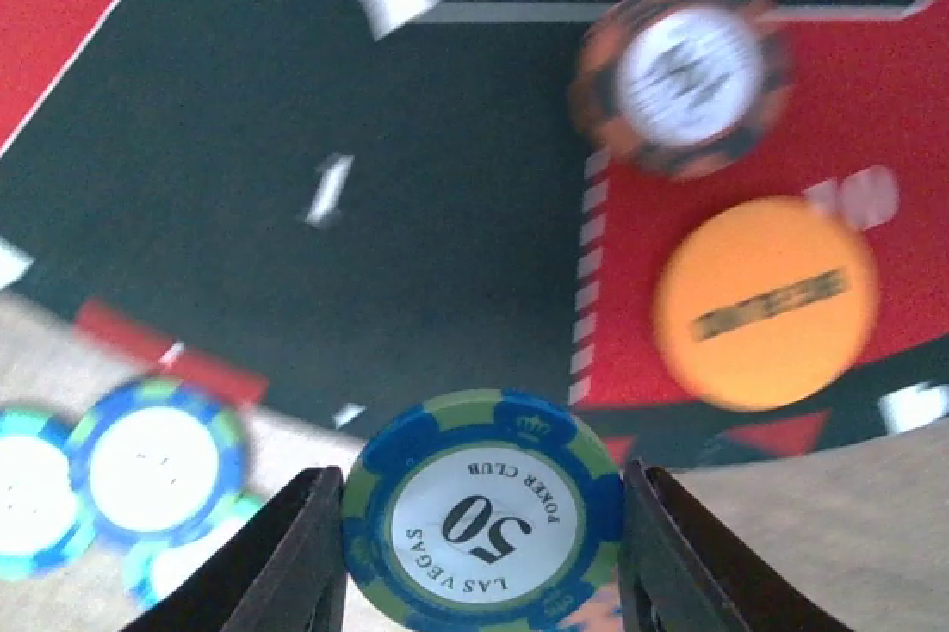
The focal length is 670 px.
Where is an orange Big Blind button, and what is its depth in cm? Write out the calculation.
Position in the image: (767, 298)
Opposite edges: (664, 354), (871, 251)
Size in the image = sqrt((871 - 664)^2 + (354 - 251)^2) = 231 px
Real size: about 5.5 cm
Distance = focal length * real size / size in the image = 670 * 5.5 / 231 = 16.0 cm
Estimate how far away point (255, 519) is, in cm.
7.4
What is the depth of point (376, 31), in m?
0.144
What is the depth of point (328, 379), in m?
0.155
